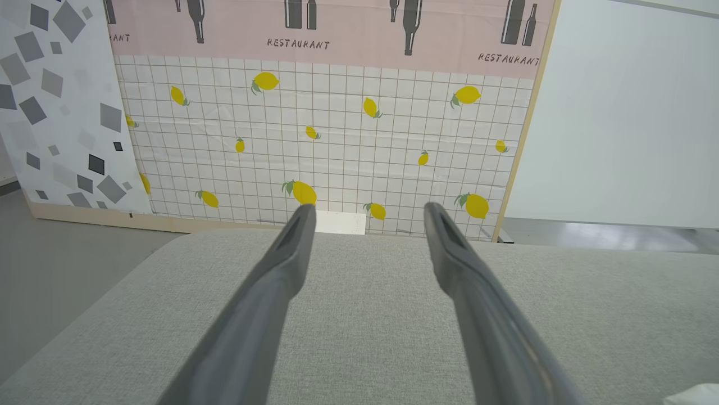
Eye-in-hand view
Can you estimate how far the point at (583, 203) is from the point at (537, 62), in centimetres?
A straight line from the point at (537, 62) to the point at (583, 203) would be 65.9 cm long.
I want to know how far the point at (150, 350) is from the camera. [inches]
The camera sees the point at (150, 350) at a depth of 9.4 in.
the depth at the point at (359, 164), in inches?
In camera coordinates, the point at (359, 164) has a depth of 34.7 in.
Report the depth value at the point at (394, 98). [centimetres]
The z-distance from the camera to the point at (394, 98) is 79.6 cm.
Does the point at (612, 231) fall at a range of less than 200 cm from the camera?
yes
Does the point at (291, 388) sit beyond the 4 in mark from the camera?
yes
